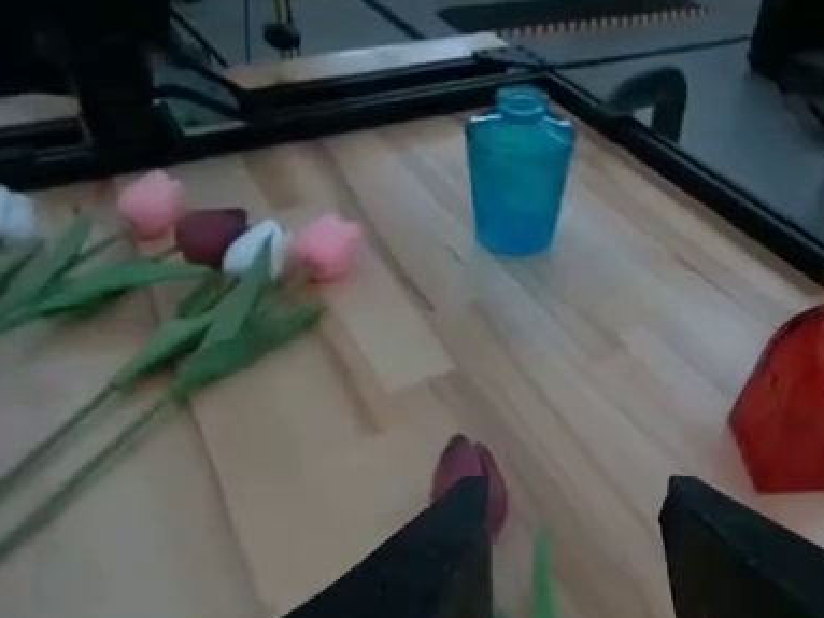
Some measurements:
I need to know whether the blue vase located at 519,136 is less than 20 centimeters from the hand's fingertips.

No.

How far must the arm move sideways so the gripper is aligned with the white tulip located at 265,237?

Left 16.1 centimeters.

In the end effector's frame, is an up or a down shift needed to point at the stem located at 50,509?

Down.

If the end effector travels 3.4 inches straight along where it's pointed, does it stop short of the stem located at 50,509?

Yes.

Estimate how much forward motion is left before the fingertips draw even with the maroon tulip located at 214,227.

33.4 centimeters.

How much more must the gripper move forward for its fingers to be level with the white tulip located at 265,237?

32.1 centimeters.

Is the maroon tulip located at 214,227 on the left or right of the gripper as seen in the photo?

Left.

